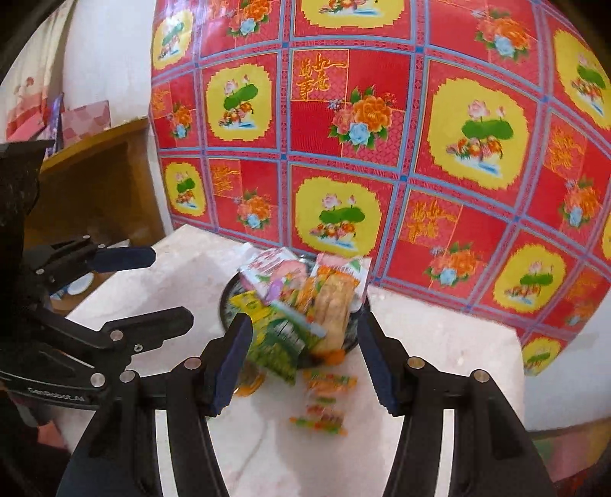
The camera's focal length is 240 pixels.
the dark snack-filled dish at (225,306) z distance from camera - 10.1 inches.
the surface at (125,335) depth estimate - 3.3 inches.
depth of the surface at (263,254) - 11.7 inches.
estimated 3D distance, the surface at (125,335) to the dark snack-filled dish at (225,306) - 6.9 inches.
depth to the surface at (346,98) - 8.0 inches.
distance camera to the surface at (431,110) - 6.9 inches.
the surface at (387,360) observed depth - 3.1 inches.
depth order the surface at (169,232) vs the surface at (271,379) - farther - The surface at (169,232).
